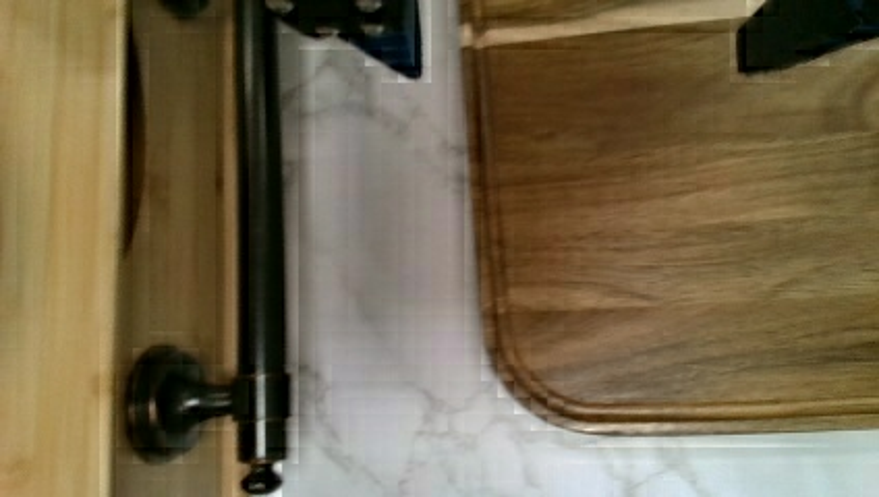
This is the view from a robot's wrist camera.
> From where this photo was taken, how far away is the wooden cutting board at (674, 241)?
~336 mm
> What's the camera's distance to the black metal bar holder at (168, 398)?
~266 mm
